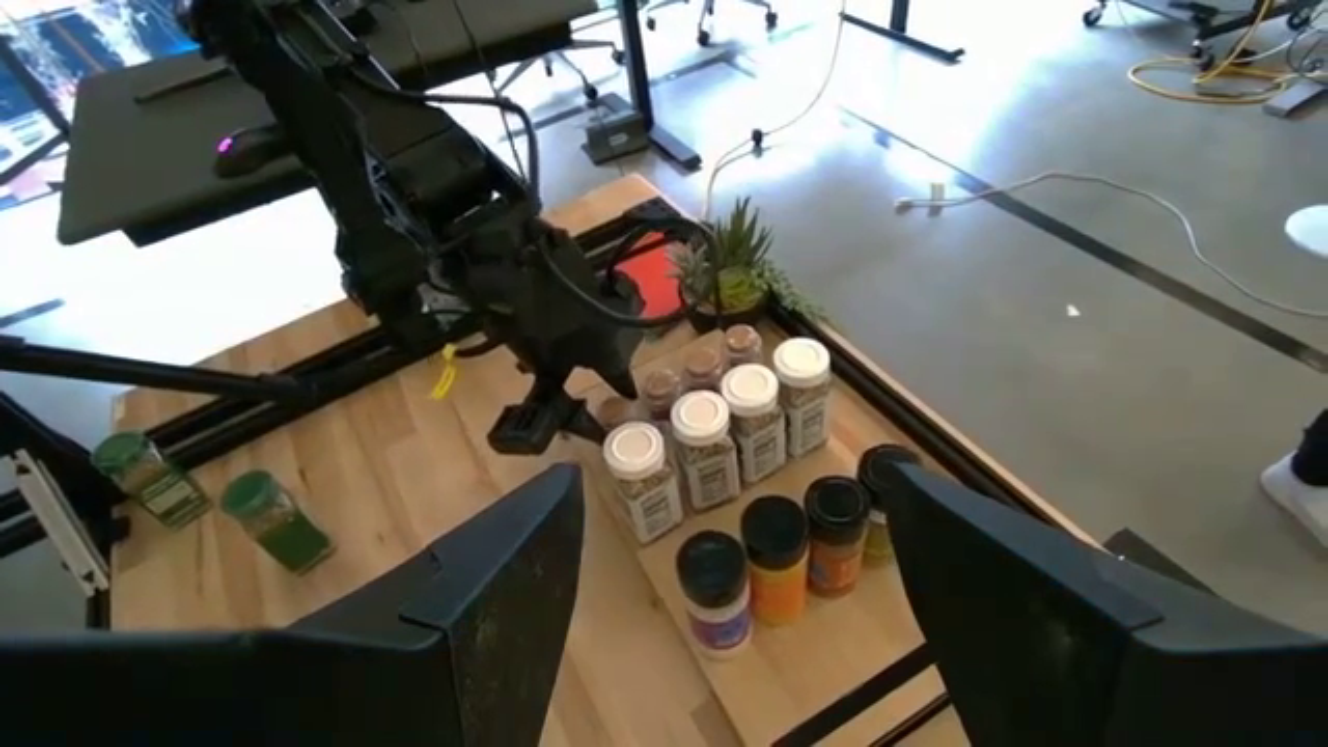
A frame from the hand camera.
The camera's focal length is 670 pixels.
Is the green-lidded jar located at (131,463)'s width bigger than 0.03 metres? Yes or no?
Yes.
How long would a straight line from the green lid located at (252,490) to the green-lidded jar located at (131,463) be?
0.169 metres.
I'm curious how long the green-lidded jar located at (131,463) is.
0.112 metres.
